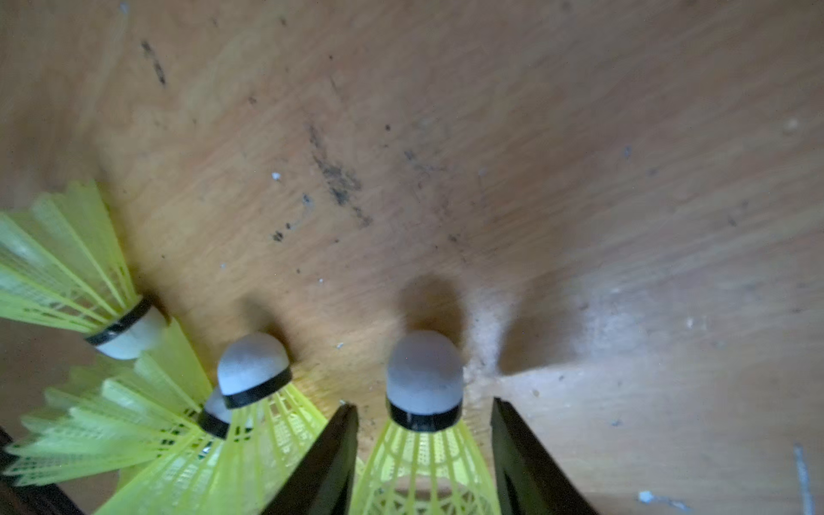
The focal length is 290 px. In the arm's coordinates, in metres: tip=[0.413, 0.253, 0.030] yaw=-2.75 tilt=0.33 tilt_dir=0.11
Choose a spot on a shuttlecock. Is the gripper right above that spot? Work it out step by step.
Shuttlecock: pixel (425, 403)
Spot straight below the gripper: (415, 420)
Error right in the image ≈ 0.004 m
Error up in the image ≈ 0.013 m
Image right, in the arm's axes = (cos(yaw), sin(yaw)) = (cos(-2.75), sin(-2.75)) = (-0.924, -0.382)
Image up, in the arm's axes = (-sin(yaw), cos(yaw)) = (0.382, -0.924)
Move = error right × image right + error up × image up = 0.004 × (-0.924, -0.382) + 0.013 × (0.382, -0.924) = (0.001, -0.014) m
New position = tip + move = (0.413, 0.253) + (0.001, -0.014) = (0.414, 0.239) m
Length of the move = √(0.001² + (-0.014)²) = 0.014 m
Lined up (within 0.02 m)? 0.014 < 0.02, so yes
